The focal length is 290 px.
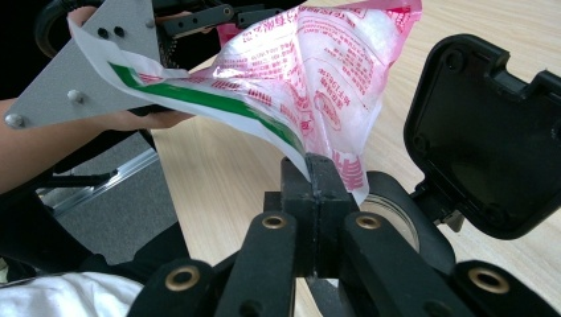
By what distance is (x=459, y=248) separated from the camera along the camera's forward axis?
21.1cm

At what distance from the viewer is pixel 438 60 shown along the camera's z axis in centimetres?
12.7

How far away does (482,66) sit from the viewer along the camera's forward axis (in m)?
0.108

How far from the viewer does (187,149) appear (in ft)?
1.202

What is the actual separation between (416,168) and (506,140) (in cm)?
15.4

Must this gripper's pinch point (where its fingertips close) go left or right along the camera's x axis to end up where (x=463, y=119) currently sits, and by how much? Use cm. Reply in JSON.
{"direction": "right", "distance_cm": 7.1}

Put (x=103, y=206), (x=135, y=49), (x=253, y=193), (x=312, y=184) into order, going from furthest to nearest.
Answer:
1. (x=103, y=206)
2. (x=253, y=193)
3. (x=135, y=49)
4. (x=312, y=184)

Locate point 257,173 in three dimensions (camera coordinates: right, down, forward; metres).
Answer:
(-0.024, 0.017, 0.310)

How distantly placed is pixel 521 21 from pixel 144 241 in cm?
120.9

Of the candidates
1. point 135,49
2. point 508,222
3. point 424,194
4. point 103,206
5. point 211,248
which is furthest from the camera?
point 103,206

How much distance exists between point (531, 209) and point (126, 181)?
1.465 m

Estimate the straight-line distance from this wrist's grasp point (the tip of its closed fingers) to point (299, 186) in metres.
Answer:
0.025

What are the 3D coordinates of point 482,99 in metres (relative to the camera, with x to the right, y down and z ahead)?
(0.080, -0.023, 0.113)

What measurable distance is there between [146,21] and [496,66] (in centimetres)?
15.0

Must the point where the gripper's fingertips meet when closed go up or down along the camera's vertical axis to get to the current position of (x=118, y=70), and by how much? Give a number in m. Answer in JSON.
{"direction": "up", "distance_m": 0.048}

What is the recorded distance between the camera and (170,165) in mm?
359

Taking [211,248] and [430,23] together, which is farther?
[430,23]

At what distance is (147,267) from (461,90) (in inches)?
15.94

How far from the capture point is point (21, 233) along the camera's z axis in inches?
13.51

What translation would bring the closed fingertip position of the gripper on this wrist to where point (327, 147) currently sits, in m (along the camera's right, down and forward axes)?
(0.015, -0.012, 0.034)

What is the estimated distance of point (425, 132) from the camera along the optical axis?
0.152 meters

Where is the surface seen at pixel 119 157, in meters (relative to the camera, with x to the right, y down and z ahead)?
(-0.809, -0.002, 1.445)

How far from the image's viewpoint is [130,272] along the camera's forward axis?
14.52 inches

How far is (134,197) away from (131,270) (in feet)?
3.228

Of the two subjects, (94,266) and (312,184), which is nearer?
(312,184)

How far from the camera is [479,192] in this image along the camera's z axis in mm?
130

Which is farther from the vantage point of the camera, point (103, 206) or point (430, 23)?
point (103, 206)
